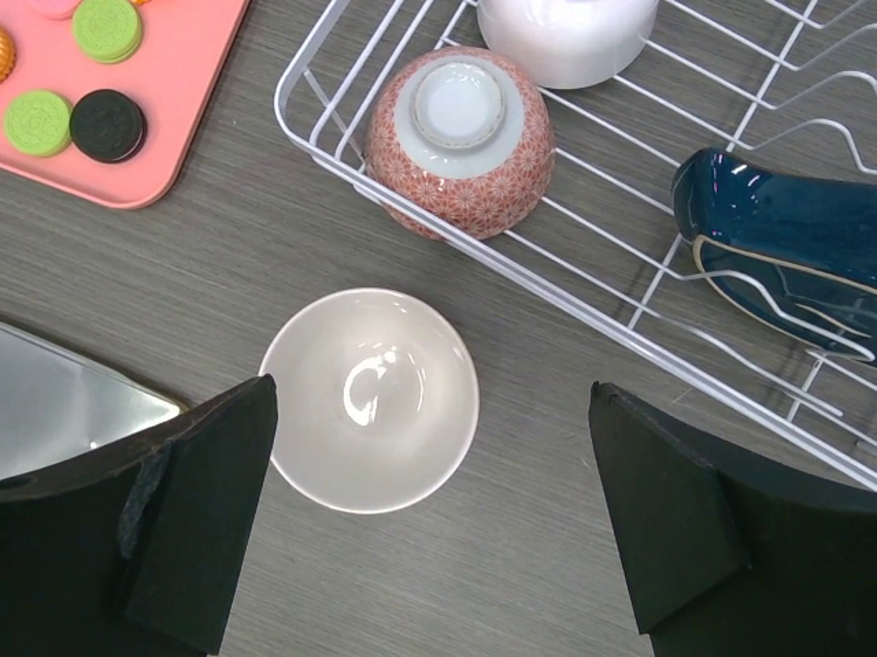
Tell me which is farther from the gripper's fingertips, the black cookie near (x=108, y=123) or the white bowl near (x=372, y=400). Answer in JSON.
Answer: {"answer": "black cookie"}
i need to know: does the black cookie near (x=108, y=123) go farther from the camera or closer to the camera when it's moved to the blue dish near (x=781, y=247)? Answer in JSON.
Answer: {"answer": "closer"}
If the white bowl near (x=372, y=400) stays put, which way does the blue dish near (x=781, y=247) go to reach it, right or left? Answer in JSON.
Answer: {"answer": "left"}
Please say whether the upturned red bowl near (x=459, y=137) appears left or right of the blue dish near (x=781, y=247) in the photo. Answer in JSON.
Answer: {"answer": "left"}
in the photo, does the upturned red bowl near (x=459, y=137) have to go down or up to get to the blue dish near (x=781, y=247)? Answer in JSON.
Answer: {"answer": "down"}
